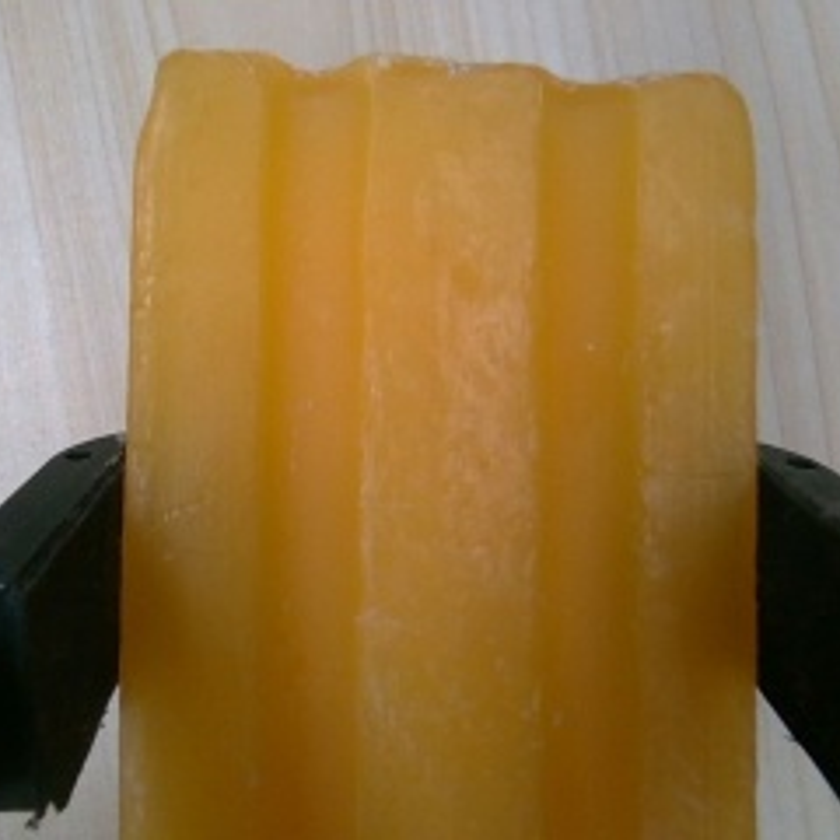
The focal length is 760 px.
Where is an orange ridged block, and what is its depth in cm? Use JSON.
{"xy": [442, 316], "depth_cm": 7.7}
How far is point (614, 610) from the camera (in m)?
0.08
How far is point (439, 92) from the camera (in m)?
0.08
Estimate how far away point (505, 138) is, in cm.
7.9
